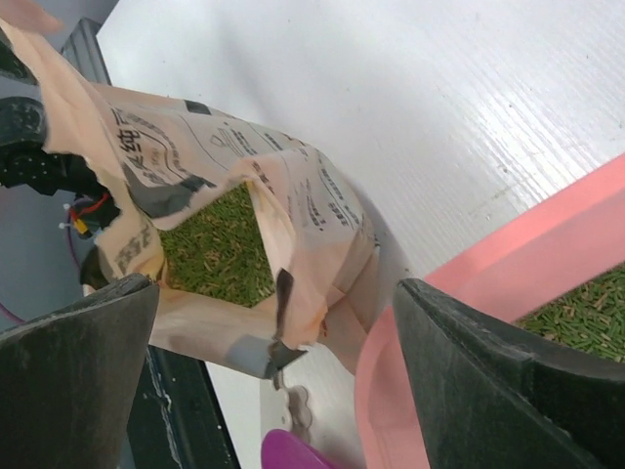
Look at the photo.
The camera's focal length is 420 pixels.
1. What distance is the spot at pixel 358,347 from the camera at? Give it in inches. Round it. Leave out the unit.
12
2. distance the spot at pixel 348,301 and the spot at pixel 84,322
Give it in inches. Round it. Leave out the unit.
9
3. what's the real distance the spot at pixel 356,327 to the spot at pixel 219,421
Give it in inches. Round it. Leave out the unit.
7
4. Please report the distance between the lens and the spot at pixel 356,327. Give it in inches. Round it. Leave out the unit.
12
